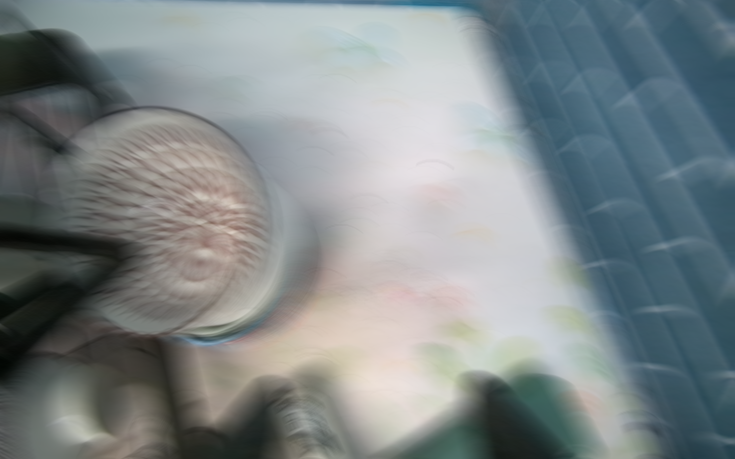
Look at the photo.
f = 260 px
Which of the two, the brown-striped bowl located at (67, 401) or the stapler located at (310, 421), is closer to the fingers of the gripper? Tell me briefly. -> Nearer: the stapler
